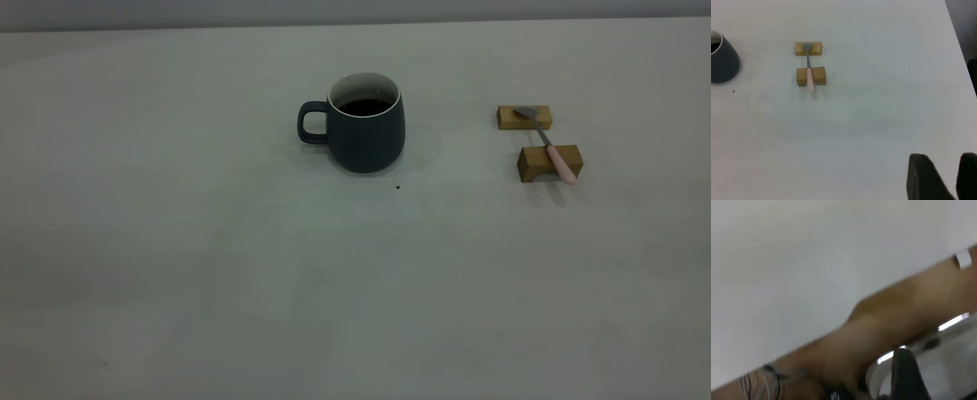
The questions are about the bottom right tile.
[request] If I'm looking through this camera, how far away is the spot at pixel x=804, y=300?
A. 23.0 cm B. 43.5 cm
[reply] B
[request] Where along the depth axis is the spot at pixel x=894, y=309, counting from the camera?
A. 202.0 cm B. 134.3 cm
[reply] B
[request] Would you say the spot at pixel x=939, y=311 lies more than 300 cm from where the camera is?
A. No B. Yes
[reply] A
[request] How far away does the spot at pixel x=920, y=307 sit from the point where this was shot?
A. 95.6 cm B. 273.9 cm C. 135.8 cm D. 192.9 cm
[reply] C
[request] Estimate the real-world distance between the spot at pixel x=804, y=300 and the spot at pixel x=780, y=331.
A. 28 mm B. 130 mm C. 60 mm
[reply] C
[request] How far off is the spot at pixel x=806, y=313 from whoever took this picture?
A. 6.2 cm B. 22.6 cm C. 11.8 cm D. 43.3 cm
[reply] D
